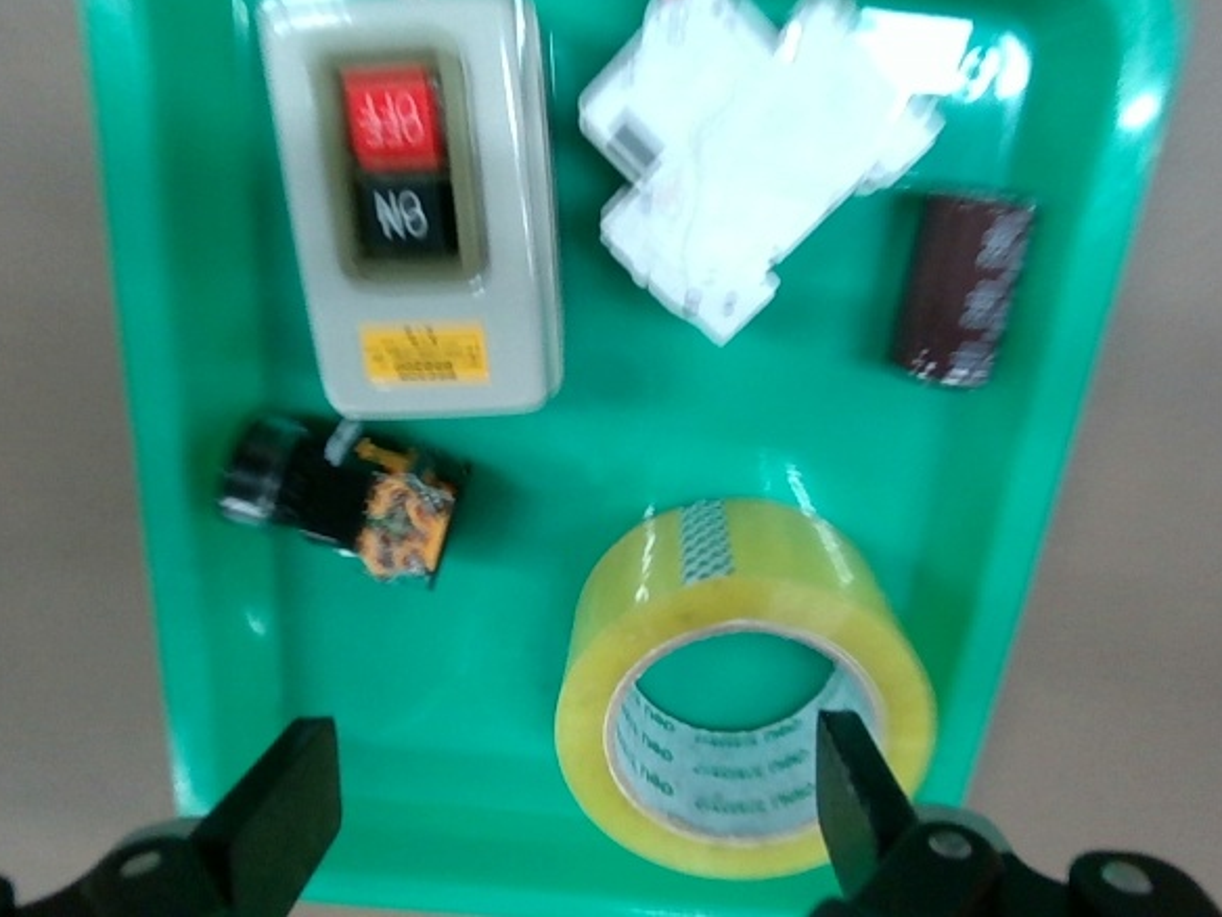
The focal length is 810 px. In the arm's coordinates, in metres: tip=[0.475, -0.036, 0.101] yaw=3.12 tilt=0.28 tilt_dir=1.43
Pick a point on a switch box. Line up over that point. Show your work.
Switch box: at (406, 195)
Where the gripper would land: (610, 498)
Offset right in the image ≈ -0.039 m
Offset up in the image ≈ 0.101 m
Image right, in the arm's axes = (cos(yaw), sin(yaw)) = (cos(3.12), sin(3.12)) = (-1.000, 0.022)
Image up, in the arm's axes = (-sin(yaw), cos(yaw)) = (-0.022, -1.000)
Move = offset right * image right + offset up * image up = -0.039 * (-1.000, 0.022) + 0.101 * (-0.022, -1.000) = (0.037, -0.102) m
New position = tip + move = (0.475, -0.036) + (0.037, -0.102) = (0.512, -0.138) m
Distance to move = sqrt(0.037^2 + (-0.102)^2) = 0.109 m
Lined up already (within 0.02 m)? 0.109 >= 0.02, so no
